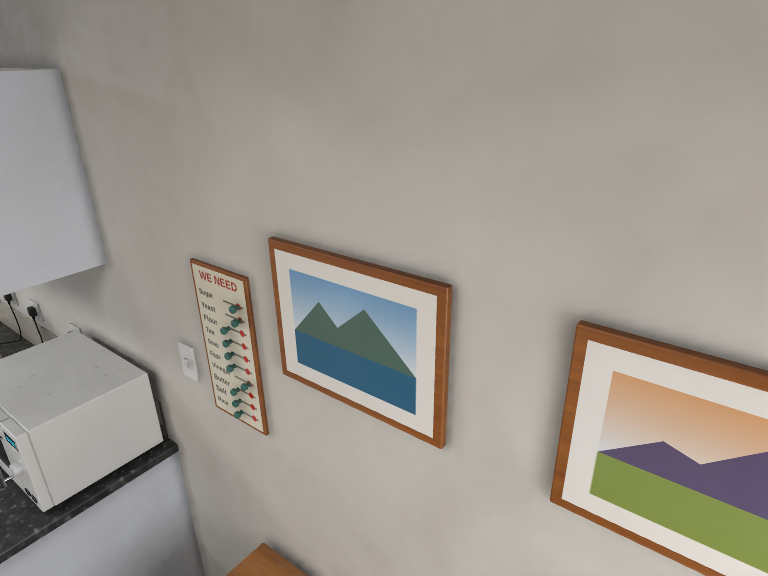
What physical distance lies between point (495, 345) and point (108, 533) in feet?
5.021

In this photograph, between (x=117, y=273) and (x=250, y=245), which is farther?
(x=117, y=273)

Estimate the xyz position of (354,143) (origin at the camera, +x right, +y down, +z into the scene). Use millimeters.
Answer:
(-50, -247, 906)

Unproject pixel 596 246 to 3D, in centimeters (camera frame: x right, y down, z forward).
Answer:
(28.6, -5.6, 71.3)

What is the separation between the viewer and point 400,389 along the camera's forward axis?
40.08 inches

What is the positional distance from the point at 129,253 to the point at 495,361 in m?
1.178

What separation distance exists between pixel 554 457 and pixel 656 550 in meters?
0.189

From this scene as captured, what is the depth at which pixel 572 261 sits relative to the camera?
740mm

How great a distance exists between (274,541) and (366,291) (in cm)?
104.8

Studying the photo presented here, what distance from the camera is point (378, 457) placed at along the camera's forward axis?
116.3 cm

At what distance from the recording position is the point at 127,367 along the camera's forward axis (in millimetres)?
1730

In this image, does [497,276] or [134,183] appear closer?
[497,276]

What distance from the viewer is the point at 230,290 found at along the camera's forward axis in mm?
1275

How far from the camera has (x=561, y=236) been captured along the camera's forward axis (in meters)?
0.738

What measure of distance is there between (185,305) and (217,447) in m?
0.484

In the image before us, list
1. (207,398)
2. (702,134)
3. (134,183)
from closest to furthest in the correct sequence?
(702,134)
(134,183)
(207,398)

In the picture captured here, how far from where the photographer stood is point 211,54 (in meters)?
1.049

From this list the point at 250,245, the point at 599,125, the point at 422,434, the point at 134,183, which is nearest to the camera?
the point at 599,125

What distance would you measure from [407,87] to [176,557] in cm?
192.6

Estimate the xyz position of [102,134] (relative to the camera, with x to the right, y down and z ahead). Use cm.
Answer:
(-75.5, -41.2, 142.0)

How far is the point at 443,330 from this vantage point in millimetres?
903

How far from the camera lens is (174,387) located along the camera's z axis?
5.535ft

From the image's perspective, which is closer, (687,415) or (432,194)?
(687,415)
